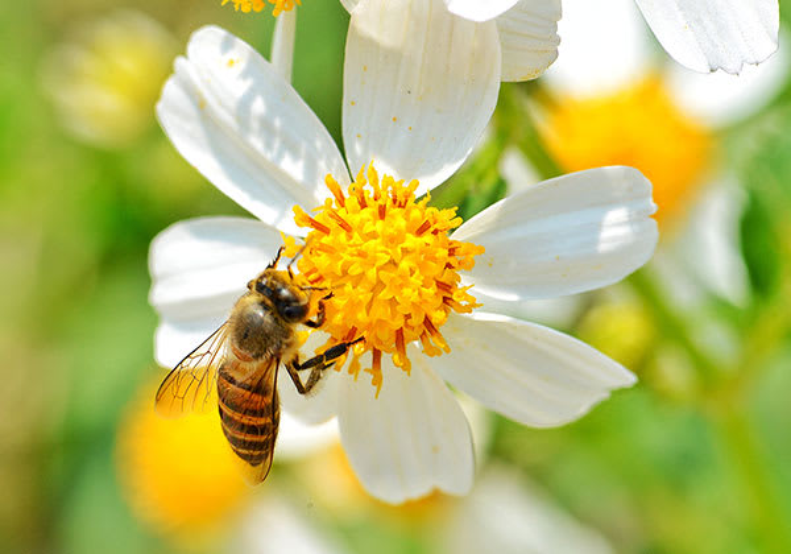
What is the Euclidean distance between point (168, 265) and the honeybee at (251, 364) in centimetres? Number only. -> 0.8
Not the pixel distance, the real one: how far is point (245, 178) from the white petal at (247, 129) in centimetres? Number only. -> 0.3
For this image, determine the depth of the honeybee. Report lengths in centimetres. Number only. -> 9.8
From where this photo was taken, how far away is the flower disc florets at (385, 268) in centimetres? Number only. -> 9.2
